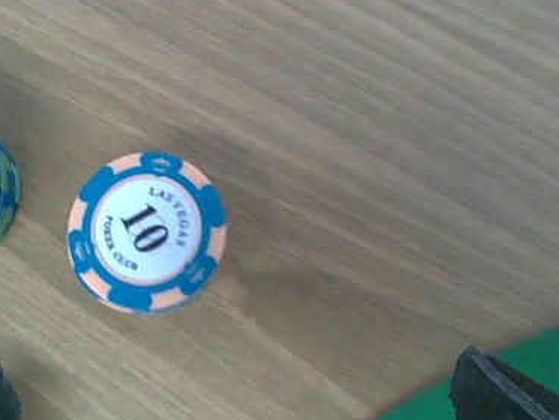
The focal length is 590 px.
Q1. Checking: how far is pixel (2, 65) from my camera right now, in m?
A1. Around 0.170 meters.

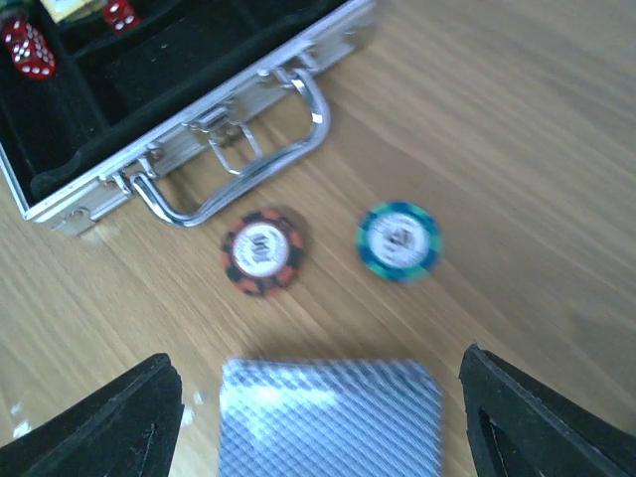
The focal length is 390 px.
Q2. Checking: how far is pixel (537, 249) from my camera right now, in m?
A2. Around 0.182 meters.

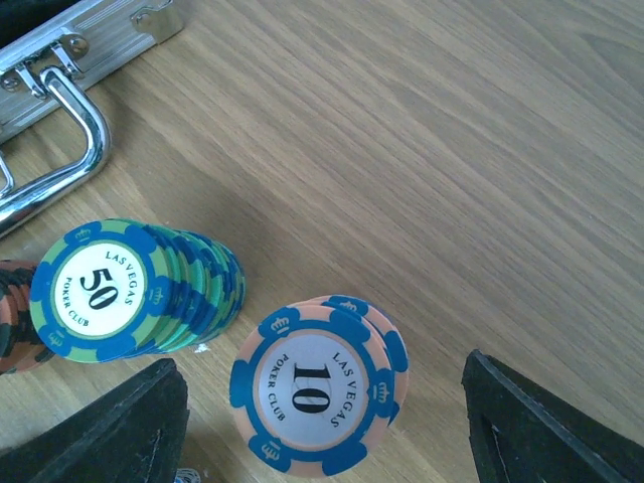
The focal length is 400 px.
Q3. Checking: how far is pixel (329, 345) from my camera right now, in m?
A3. Around 0.096 meters.

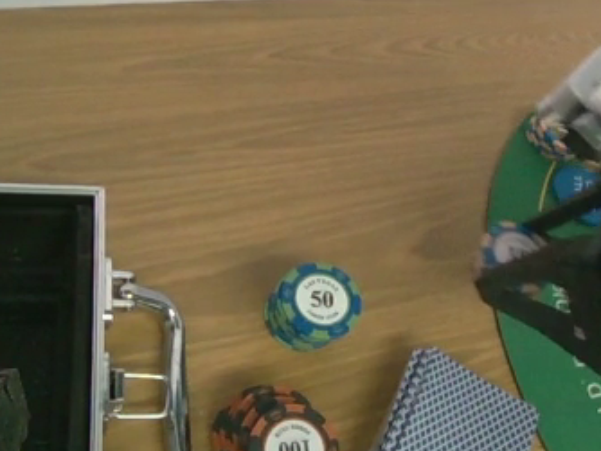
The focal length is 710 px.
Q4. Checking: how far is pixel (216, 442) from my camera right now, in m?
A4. Around 0.332 meters.

